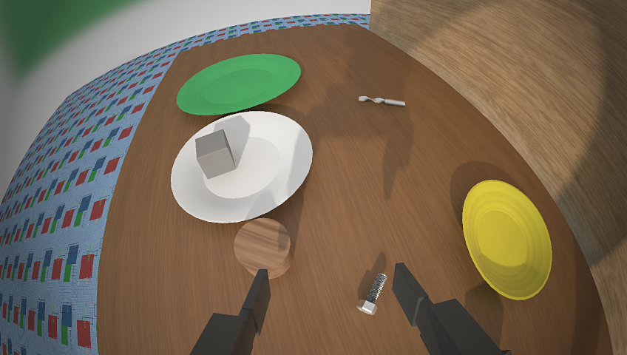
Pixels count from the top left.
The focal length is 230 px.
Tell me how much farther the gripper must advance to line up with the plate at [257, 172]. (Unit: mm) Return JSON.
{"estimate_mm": 137}

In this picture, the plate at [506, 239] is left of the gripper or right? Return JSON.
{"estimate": "right"}

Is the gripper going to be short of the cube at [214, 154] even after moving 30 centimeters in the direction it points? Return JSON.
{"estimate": false}

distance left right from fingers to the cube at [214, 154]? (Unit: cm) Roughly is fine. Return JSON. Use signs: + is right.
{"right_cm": -12}

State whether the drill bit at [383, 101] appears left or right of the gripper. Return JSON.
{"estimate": "right"}

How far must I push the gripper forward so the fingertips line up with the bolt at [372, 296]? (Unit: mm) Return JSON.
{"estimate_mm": 27}

